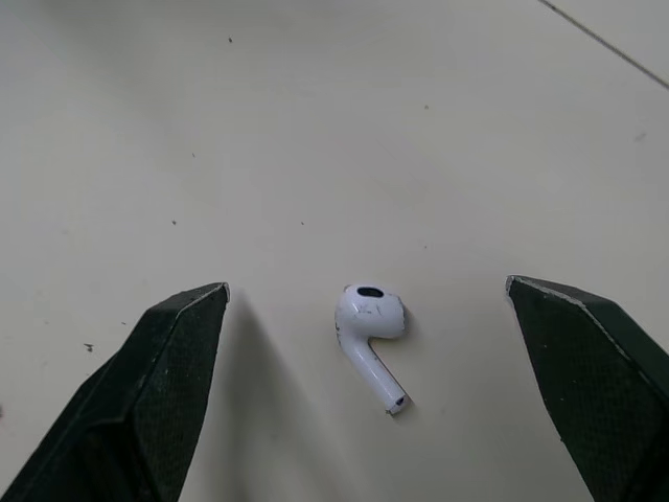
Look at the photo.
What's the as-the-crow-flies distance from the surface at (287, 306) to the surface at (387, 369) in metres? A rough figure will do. 0.03 m
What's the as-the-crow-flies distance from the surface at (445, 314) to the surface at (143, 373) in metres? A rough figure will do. 0.07 m
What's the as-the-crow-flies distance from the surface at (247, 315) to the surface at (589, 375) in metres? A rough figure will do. 0.08 m
